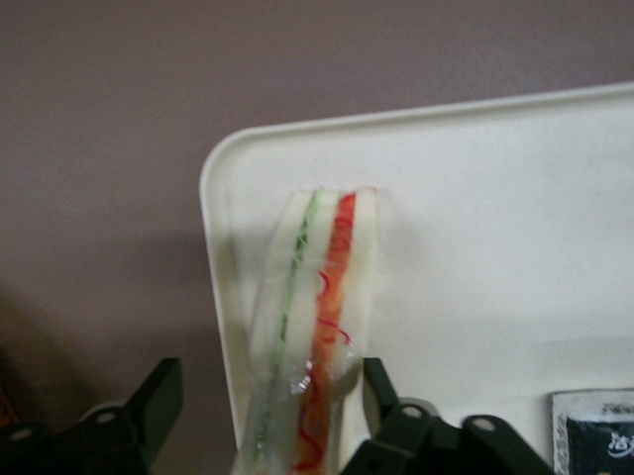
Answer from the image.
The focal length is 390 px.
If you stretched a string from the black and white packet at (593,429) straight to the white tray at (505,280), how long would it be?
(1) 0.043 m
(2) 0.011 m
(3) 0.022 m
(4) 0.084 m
(4) 0.084 m
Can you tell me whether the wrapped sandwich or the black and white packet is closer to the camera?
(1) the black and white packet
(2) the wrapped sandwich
(2) the wrapped sandwich
